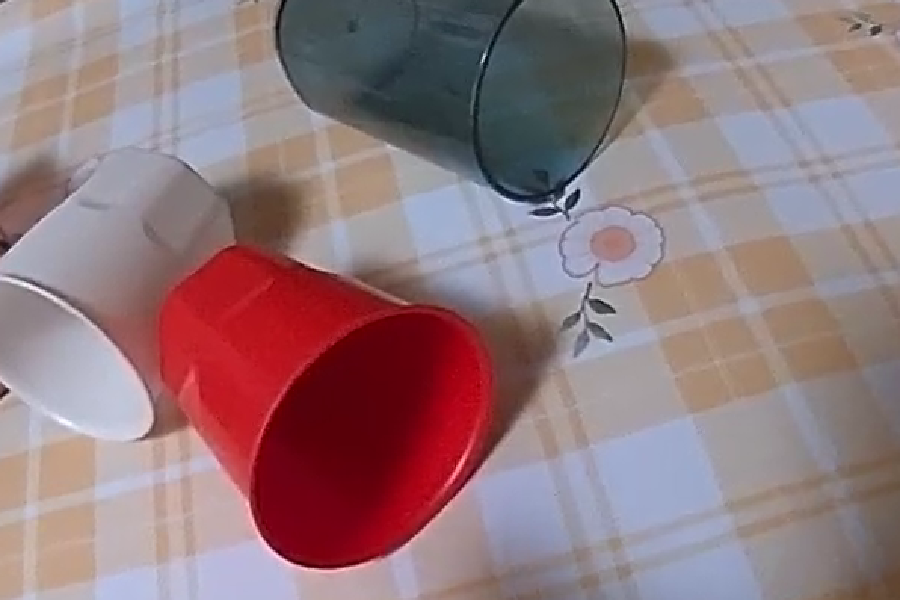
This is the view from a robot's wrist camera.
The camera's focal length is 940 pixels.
For my lab report, what is the width of the red cup @ (x=348, y=405) (centimetres)? Tell me briefly. Answer: It's about 8.0 centimeters across.
Find the depth of the white cup @ (x=86, y=283). (in centimetres) Tell me briefly. Answer: 22.3 centimeters.
How distant is the red cup @ (x=348, y=405) from the white cup @ (x=86, y=283) (centimetres)? Tell me briefly. Answer: Approximately 7.2 centimeters.
